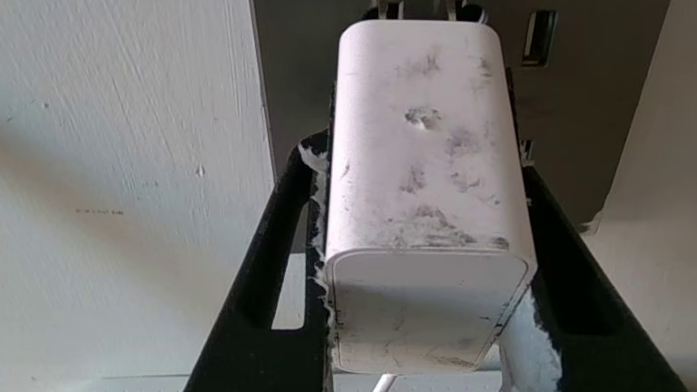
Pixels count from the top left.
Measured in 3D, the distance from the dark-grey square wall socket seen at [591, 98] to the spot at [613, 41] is 1.4 cm.
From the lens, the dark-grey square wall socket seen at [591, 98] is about 13.2 cm away.
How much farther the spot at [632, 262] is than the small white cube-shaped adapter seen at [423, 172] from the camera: 9.0 cm.
